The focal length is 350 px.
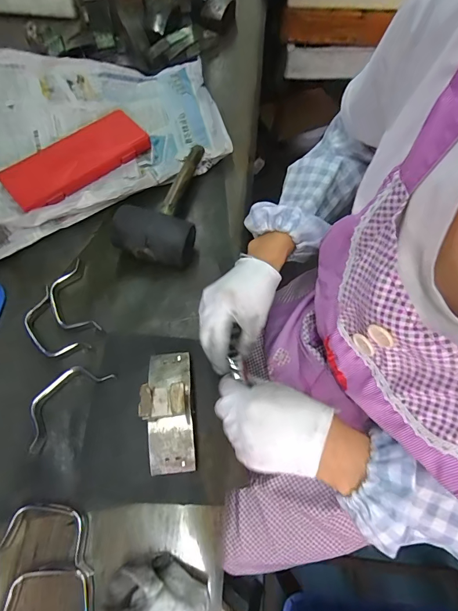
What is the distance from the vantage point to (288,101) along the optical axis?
1472 mm

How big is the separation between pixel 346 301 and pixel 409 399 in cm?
8.5

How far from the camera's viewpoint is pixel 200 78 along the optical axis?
2.251 feet

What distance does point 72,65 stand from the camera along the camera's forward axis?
626 millimetres

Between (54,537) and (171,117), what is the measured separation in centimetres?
71.0

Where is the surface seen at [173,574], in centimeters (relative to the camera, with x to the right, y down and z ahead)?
(-5.8, 28.4, 36.4)

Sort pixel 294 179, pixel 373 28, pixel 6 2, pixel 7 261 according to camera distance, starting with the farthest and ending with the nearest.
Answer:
pixel 373 28
pixel 6 2
pixel 7 261
pixel 294 179

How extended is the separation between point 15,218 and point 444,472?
60.9cm

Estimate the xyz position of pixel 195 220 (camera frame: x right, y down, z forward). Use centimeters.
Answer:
(-5.6, -14.2, 58.8)

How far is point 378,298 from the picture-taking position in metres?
0.231

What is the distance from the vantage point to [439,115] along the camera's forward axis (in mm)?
218

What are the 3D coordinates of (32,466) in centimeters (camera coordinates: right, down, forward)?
(-24.5, 20.2, 43.0)

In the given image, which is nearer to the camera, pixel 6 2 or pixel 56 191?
pixel 56 191

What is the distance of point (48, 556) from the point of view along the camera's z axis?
0.388 metres

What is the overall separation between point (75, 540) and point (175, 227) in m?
0.412

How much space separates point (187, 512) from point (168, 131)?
65.1 cm

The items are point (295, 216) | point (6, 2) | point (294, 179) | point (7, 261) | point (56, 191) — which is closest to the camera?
point (295, 216)

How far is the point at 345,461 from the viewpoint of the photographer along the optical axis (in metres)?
0.295

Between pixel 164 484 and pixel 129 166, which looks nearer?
pixel 164 484

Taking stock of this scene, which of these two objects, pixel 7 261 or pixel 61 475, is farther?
pixel 7 261

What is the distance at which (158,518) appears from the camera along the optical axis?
407 mm

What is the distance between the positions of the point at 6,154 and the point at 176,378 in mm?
516

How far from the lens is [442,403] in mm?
239
